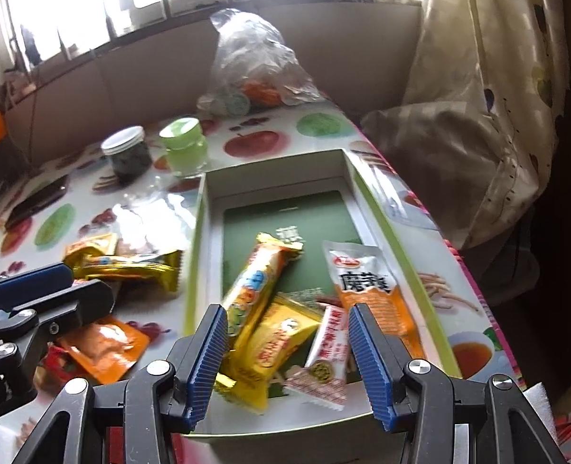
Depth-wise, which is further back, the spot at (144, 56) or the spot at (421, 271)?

spot at (144, 56)

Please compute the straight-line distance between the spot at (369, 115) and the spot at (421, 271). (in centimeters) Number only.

51.9

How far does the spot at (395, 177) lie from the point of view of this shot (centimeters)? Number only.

30.5

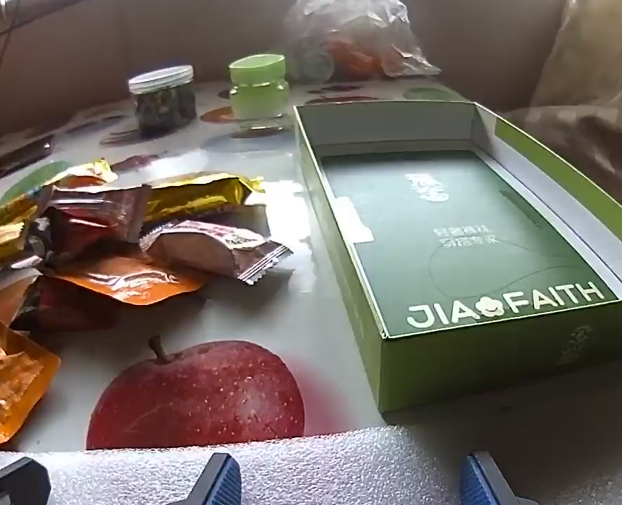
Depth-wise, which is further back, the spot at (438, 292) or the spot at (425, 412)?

spot at (438, 292)

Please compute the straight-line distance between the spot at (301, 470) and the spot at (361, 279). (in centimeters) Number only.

6.1

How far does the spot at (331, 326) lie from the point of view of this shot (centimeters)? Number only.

17.2

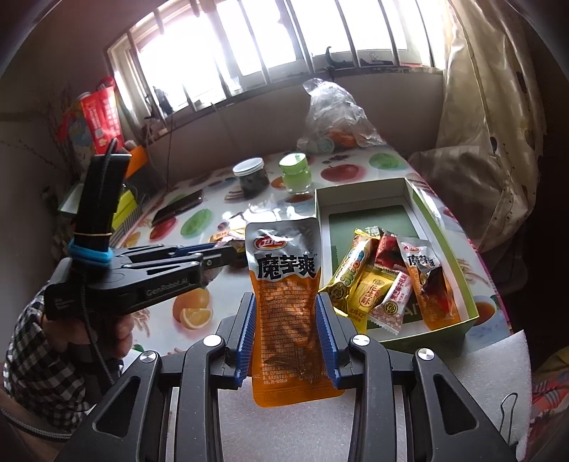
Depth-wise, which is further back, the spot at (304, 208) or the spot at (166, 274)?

spot at (304, 208)

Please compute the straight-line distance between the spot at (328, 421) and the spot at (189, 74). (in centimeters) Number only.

90.5

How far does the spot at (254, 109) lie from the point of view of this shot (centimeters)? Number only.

59.1

